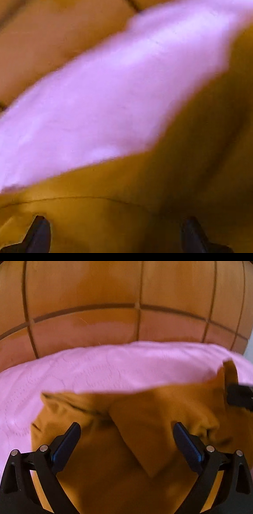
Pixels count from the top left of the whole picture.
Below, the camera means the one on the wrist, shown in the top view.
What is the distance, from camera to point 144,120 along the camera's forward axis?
238 millimetres

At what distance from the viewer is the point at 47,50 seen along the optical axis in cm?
46.0

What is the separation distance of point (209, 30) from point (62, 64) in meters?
0.31

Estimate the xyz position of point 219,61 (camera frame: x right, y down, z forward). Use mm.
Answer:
(82, -58, 224)

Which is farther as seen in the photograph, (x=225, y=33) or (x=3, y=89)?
(x=3, y=89)

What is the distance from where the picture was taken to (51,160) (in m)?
0.29

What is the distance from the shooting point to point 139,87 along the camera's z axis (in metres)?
0.27

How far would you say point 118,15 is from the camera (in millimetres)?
408

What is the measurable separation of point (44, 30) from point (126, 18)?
0.14 meters

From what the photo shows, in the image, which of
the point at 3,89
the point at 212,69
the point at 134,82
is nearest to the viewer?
the point at 212,69

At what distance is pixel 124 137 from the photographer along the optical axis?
0.24 metres

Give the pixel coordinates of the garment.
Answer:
(248,191)

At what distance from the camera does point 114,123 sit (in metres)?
0.26

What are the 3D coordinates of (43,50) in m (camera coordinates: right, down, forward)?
(-0.147, -0.139, 0.460)

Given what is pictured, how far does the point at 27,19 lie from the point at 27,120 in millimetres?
171

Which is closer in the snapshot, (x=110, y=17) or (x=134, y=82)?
(x=134, y=82)

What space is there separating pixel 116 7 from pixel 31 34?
0.15 m

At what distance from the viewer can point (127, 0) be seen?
0.39 m
